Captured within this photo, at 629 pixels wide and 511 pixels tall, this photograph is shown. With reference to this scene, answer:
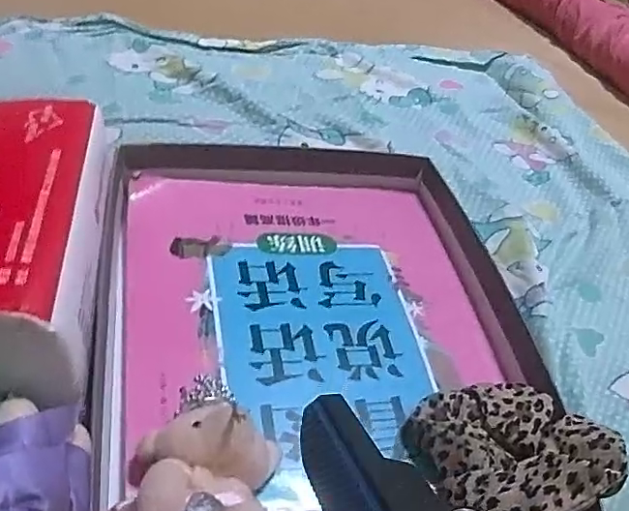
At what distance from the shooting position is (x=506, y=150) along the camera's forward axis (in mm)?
538

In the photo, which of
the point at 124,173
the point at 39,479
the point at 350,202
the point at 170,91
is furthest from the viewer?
the point at 170,91

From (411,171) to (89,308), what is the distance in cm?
26.8

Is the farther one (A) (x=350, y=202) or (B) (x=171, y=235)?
(A) (x=350, y=202)

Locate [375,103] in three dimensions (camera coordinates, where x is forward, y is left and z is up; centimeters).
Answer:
(56.6, -6.4, 14.4)

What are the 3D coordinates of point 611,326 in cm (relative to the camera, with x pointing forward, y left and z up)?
(38.3, -21.4, -4.8)

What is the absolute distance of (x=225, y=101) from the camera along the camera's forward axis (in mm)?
516

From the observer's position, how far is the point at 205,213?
0.377 m

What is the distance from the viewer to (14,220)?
0.760 feet

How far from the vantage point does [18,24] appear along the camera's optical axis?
56.7 cm

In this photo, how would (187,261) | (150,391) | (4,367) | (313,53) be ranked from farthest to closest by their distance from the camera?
(313,53) → (187,261) → (150,391) → (4,367)

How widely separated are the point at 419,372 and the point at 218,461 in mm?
138

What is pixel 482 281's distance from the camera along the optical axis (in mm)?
367

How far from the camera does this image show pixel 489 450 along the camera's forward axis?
0.865 feet

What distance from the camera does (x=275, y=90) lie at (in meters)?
0.547

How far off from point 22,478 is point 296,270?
22.1 centimetres

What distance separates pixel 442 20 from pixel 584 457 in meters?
0.699

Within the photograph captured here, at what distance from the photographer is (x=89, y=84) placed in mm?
504

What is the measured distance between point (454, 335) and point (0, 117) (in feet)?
0.958

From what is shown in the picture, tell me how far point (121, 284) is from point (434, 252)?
0.678ft

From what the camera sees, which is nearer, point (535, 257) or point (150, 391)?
point (150, 391)

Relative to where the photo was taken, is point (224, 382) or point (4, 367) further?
point (224, 382)

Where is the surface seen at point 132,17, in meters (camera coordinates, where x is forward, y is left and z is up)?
(0.630, 0.198, 0.277)
